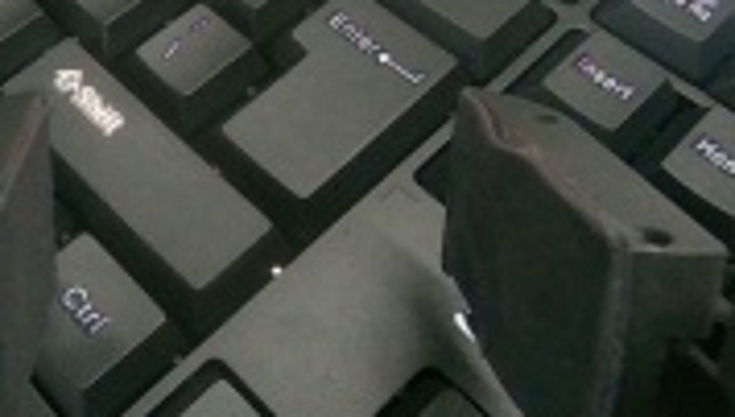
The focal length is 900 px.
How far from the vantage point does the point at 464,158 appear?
0.317 feet

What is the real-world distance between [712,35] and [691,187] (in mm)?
27

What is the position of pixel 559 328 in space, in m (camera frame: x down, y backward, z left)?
(0.010, -0.083, -0.016)

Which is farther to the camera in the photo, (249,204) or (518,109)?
(249,204)

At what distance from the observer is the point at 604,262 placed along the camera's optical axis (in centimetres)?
7.6

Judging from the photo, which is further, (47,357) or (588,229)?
(47,357)

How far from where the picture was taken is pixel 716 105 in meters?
0.138

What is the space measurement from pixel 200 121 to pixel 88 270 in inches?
1.16

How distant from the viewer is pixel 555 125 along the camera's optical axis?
92 mm

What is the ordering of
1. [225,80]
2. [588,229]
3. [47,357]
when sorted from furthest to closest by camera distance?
[225,80], [47,357], [588,229]

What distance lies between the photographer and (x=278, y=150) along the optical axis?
12.6cm

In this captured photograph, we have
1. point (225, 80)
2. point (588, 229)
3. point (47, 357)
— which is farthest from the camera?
point (225, 80)

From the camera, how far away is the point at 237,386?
113 millimetres

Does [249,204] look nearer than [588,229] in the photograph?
No

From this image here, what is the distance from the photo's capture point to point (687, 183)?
0.130 meters

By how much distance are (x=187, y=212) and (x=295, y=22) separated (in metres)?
0.038

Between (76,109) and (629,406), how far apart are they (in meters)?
0.084

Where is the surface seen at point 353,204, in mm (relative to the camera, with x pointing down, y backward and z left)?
(-1, -128, 3)

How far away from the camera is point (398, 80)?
0.439ft

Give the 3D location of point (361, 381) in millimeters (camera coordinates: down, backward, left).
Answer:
(21, -116, 1)

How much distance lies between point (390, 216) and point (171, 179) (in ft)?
0.100

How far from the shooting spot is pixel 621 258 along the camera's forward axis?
74mm

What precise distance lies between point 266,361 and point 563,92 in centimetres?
5.7
